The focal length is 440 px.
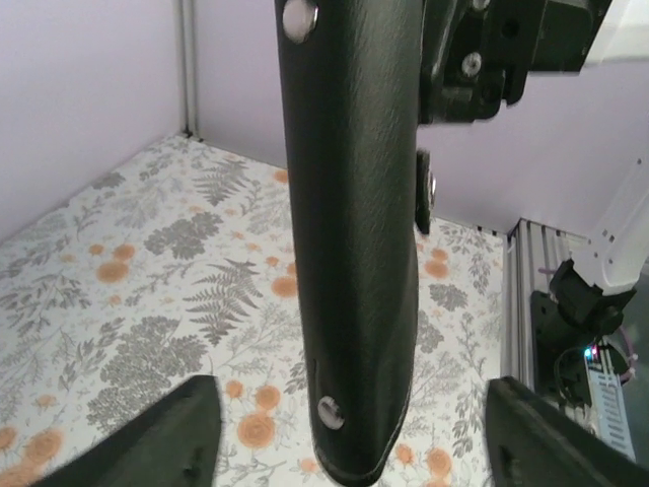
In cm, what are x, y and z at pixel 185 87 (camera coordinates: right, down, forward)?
(-28.5, -32.0, 91.1)

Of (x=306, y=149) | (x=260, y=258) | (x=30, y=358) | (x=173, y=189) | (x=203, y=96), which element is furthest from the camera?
(x=203, y=96)

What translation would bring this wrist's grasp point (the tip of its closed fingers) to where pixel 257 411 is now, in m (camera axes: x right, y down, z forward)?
(-0.081, 0.153, 0.398)

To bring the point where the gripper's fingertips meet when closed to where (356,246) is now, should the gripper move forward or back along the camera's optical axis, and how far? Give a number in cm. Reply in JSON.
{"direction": "back", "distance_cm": 2.0}

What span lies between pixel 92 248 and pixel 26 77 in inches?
9.31

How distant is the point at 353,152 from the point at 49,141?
0.72 metres

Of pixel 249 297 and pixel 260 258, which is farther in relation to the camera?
pixel 260 258

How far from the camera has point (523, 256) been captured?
2.539ft

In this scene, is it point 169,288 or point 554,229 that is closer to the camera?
point 169,288

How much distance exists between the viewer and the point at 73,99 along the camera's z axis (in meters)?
0.67

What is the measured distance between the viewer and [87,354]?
518mm

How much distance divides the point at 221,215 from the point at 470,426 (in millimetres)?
492

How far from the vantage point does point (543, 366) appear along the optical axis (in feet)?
1.93

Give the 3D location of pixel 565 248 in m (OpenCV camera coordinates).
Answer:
(0.456, 0.009, 0.806)

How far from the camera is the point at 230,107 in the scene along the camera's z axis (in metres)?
0.92

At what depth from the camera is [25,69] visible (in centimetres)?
57.8

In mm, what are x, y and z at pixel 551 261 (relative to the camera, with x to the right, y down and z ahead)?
(410, 32, 771)

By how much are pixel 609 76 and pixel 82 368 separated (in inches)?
33.44

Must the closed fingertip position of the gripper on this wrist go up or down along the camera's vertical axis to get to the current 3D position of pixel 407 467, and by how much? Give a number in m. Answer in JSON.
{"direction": "down", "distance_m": 0.206}

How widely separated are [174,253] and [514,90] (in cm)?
57.7

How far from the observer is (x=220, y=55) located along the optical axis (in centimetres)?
86.2

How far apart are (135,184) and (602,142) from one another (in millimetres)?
814

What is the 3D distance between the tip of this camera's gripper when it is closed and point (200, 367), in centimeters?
47.0

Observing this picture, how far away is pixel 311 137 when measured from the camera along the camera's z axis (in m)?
0.07

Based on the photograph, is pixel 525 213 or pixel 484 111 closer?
pixel 484 111

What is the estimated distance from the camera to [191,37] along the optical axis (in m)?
0.85

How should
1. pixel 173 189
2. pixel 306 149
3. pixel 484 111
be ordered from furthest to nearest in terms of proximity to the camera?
pixel 173 189
pixel 484 111
pixel 306 149
